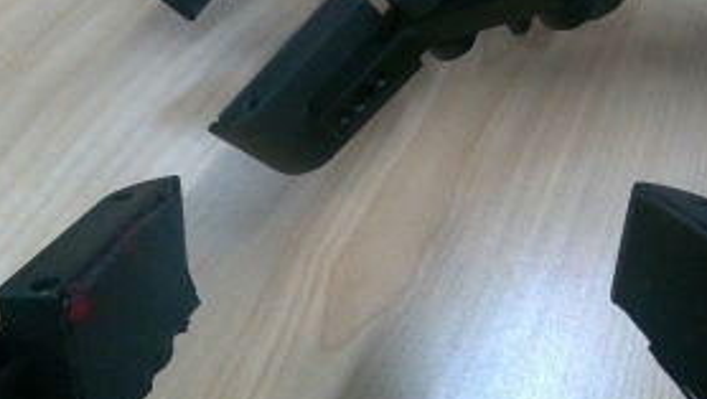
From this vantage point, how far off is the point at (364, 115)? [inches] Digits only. 4.5
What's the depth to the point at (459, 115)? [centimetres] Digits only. 20.1
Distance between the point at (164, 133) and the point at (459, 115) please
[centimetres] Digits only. 10.3
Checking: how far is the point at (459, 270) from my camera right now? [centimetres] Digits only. 17.0
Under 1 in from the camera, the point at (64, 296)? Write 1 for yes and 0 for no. 0
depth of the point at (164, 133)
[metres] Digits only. 0.177
